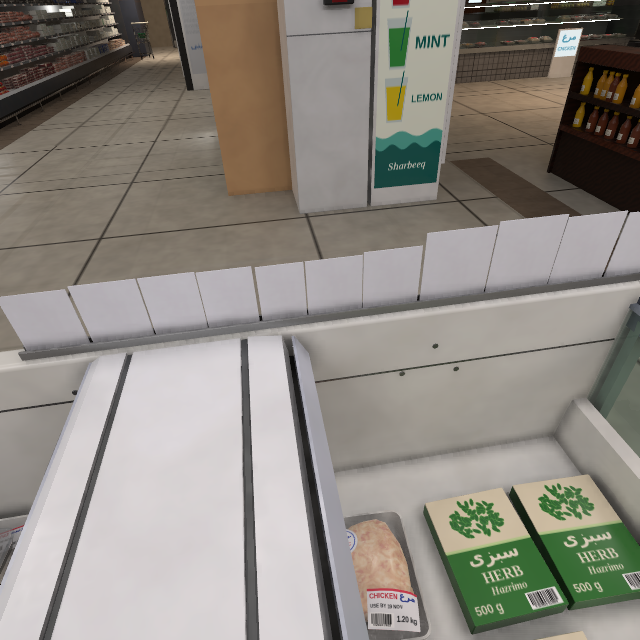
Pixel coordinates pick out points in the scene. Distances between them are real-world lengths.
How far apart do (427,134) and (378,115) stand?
0.44 meters

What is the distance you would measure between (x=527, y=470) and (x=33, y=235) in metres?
3.95

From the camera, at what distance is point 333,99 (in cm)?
319.2

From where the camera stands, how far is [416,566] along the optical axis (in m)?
0.96

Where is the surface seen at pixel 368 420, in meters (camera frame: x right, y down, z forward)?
(0.119, 0.247, 1.059)

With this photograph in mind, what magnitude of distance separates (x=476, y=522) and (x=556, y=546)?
0.17 m

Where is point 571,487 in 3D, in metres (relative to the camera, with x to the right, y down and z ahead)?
(0.613, 0.408, 1.050)

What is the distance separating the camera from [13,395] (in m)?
0.84

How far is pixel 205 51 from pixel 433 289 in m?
3.43

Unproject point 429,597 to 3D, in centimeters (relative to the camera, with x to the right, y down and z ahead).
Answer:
(23.2, 58.8, 91.3)

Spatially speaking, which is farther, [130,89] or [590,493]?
[130,89]

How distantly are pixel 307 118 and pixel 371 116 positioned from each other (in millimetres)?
512

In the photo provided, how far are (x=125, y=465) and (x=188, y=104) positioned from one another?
28.266ft

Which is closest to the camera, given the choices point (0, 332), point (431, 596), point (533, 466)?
point (431, 596)

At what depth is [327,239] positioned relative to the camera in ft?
10.76

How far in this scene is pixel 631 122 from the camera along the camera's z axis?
353.8cm

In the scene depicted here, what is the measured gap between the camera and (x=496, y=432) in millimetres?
1176

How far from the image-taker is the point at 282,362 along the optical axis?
795 millimetres

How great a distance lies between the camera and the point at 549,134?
530.7 centimetres

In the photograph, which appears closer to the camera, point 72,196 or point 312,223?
point 312,223

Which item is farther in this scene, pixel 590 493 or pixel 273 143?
pixel 273 143

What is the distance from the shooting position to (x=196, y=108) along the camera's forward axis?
7.54m

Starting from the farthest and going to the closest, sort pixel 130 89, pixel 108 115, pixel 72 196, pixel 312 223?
pixel 130 89, pixel 108 115, pixel 72 196, pixel 312 223
